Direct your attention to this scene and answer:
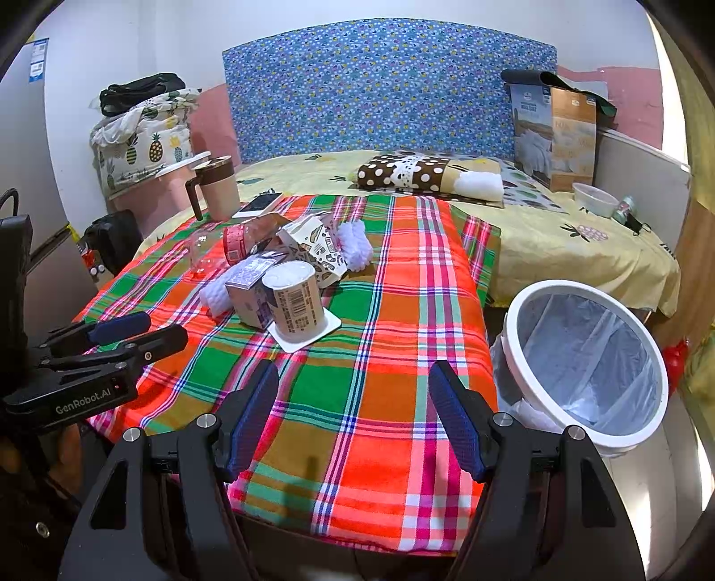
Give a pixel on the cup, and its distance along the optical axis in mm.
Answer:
(296, 304), 155 mm

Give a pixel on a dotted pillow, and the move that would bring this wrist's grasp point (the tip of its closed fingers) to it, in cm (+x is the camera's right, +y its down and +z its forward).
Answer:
[402, 174], offset (11.1, -31.4, 41.0)

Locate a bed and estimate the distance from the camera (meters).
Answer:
[558,241], 0.379 meters

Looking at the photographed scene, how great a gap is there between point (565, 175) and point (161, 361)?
3.275 ft

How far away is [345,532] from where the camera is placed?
8.5cm

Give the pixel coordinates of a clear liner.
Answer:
[586,362]

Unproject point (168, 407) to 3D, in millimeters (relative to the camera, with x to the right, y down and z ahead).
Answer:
(-114, 65, 138)

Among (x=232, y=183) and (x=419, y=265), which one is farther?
(x=232, y=183)

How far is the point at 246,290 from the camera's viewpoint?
0.536 feet

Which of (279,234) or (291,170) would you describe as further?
(291,170)

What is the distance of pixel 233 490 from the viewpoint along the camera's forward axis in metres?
0.099

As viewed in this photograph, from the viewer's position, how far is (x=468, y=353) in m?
0.158

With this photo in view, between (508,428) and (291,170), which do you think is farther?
(291,170)

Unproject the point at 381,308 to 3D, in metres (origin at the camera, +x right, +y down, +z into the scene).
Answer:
(0.022, 0.003, 0.194)

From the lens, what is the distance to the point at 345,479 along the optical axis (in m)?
0.106

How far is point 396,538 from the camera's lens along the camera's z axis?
8.2 centimetres

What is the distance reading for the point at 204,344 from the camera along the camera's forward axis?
0.178m

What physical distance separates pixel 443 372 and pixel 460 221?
35.3 centimetres

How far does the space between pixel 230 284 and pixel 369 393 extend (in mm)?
110

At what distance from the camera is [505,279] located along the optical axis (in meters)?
0.414

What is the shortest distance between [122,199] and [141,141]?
25.6cm
